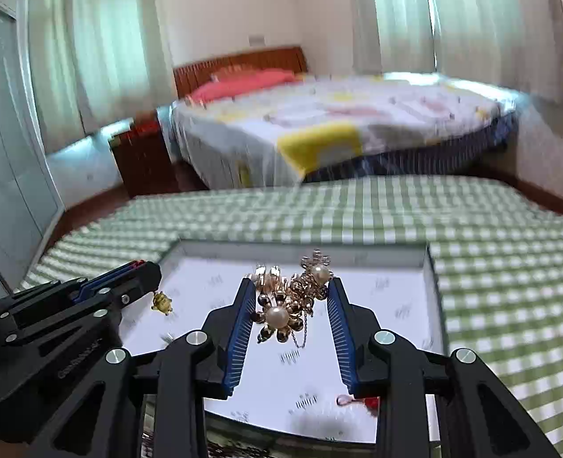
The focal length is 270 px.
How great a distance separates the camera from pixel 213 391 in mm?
65

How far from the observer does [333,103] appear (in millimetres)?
891

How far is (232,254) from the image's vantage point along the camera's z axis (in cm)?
35.3

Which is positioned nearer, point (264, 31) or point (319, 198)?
point (319, 198)

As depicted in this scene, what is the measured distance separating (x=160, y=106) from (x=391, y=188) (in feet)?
7.383

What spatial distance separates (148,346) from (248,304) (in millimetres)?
223

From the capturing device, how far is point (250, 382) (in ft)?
0.695

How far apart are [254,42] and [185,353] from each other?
2910 mm

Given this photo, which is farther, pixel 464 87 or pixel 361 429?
pixel 464 87

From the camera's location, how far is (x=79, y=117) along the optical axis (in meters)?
1.686

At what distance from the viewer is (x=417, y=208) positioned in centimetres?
40.5

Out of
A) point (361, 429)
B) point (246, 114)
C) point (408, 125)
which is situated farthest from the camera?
point (246, 114)

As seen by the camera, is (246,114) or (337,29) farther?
(337,29)

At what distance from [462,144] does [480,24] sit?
2.764 ft

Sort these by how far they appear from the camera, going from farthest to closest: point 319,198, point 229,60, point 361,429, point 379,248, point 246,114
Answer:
point 229,60 > point 246,114 > point 319,198 > point 379,248 > point 361,429

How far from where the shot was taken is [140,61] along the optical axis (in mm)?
1806

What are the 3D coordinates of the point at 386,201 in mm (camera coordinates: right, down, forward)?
(181, -46, 447)

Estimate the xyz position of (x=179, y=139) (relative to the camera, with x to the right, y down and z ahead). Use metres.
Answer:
(-0.765, -0.656, 1.861)

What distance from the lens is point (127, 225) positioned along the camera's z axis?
510mm

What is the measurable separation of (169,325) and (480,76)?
1.710 m

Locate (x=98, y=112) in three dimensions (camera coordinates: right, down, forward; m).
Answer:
(-1.565, -0.961, 1.769)

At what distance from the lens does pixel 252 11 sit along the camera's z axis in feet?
6.864

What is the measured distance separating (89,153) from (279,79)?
1.825 m
